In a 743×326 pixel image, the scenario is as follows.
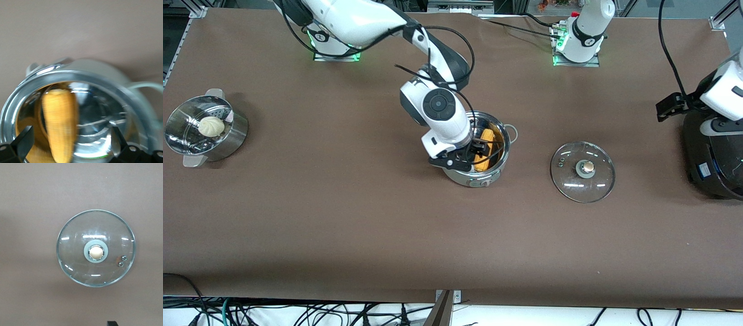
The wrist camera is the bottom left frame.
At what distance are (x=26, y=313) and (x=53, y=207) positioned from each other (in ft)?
1.206

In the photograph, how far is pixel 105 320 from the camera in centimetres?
60.6

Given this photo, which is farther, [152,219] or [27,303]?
[27,303]

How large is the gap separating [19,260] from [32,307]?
169 mm

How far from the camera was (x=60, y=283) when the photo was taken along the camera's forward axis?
1.948ft

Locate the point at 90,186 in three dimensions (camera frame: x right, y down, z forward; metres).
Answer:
(0.025, -0.165, 0.547)

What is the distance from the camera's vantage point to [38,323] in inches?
24.27

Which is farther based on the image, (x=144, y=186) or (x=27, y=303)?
(x=27, y=303)

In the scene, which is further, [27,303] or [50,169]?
[27,303]

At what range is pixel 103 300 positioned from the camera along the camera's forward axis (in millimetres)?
597

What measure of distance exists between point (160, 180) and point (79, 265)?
332 mm

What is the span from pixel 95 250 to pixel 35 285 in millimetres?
232

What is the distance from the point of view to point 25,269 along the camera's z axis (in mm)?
590

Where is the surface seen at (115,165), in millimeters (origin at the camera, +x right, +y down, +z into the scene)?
(93, -218, 538)

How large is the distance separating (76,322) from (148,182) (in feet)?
1.578

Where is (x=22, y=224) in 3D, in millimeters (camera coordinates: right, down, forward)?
(-185, -62, 569)

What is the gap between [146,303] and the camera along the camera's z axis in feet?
1.949

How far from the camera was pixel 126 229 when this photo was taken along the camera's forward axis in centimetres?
56.3

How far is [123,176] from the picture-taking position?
21.30 inches

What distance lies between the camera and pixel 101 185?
0.546 metres

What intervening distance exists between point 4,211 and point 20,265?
17.7cm
